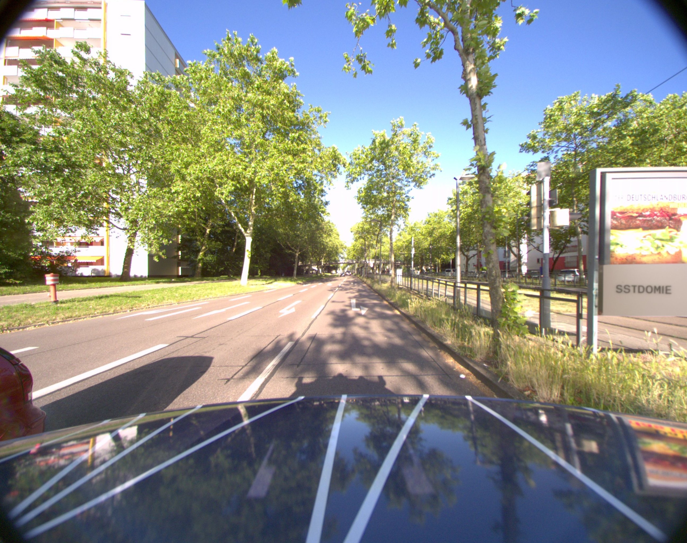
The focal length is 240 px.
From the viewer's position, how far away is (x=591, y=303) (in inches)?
131

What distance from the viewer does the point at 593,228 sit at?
3.23m

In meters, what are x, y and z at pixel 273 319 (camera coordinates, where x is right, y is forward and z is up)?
(-2.64, 8.95, -1.69)

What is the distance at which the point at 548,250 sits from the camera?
5.46 metres

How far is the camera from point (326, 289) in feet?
73.6

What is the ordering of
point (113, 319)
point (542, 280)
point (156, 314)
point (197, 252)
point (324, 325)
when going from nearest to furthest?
point (542, 280) < point (324, 325) < point (113, 319) < point (156, 314) < point (197, 252)

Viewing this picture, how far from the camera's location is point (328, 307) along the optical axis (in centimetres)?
1139

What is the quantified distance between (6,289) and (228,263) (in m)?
26.3

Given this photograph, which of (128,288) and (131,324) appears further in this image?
(128,288)

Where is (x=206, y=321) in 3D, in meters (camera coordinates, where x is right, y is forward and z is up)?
(-5.12, 8.94, -1.76)

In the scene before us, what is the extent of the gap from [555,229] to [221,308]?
1310 centimetres

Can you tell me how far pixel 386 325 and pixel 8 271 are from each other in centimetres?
2205

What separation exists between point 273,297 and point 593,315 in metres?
15.9

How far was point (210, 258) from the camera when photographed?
35.7 metres

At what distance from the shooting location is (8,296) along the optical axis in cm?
1204

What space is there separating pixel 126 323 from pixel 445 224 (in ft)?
137

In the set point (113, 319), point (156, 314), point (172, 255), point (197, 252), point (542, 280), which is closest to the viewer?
point (542, 280)

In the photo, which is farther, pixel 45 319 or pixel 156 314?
pixel 156 314

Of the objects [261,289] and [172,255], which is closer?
[261,289]

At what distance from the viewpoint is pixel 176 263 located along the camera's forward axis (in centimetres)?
4154

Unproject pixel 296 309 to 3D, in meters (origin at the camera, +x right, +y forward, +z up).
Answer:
(-2.26, 11.37, -1.65)

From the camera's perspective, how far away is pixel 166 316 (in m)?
10.2

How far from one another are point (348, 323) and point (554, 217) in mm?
5976
